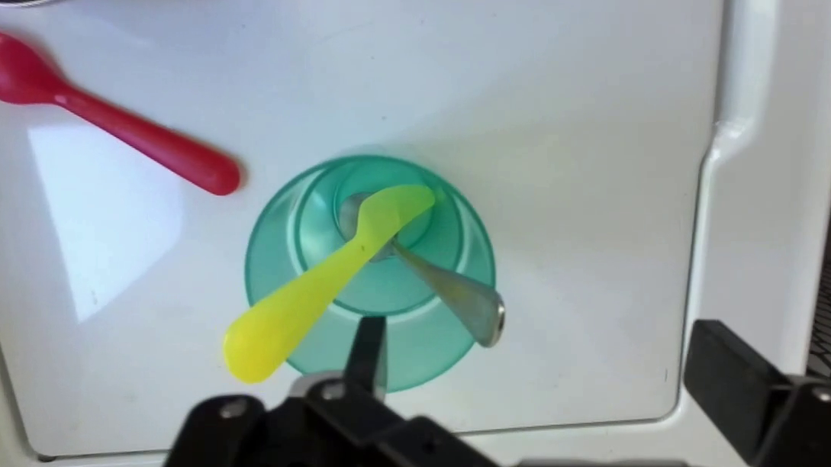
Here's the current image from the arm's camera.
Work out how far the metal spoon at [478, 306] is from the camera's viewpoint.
About 19 centimeters.
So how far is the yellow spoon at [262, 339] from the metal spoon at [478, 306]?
About 7 centimeters.
